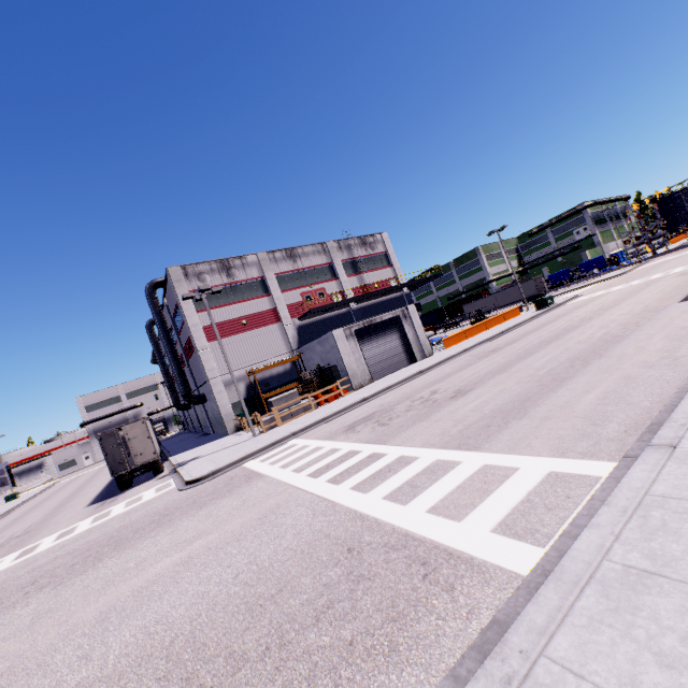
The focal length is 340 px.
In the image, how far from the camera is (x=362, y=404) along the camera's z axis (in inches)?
800

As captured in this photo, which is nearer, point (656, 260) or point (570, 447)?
point (570, 447)

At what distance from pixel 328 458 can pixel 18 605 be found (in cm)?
919

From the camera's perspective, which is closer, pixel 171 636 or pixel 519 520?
pixel 519 520

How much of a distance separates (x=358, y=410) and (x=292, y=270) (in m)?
20.0

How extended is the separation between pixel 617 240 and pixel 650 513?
97.2m

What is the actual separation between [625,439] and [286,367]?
2805cm

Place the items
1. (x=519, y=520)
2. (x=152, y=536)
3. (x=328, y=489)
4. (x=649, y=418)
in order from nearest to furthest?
1. (x=519, y=520)
2. (x=649, y=418)
3. (x=328, y=489)
4. (x=152, y=536)

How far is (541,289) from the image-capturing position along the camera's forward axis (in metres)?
55.2

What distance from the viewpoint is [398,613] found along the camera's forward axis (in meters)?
4.25

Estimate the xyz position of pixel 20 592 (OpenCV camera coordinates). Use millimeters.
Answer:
(-9603, 7398, 10227)

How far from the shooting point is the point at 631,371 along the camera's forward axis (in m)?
9.36

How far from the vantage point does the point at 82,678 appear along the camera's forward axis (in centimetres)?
528

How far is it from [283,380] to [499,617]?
95.6 feet

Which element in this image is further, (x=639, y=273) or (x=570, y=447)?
(x=639, y=273)

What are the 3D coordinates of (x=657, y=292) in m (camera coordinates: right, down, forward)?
(18.47, -3.01, 20.28)

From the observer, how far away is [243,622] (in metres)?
5.16

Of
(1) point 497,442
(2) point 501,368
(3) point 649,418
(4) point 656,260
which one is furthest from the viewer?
(4) point 656,260

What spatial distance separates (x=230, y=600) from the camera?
5.85m

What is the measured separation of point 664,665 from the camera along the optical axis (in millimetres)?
2521

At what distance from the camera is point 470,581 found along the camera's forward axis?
170 inches

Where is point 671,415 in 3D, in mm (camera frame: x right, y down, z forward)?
(5538, 1210, 5820)

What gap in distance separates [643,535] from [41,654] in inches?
394
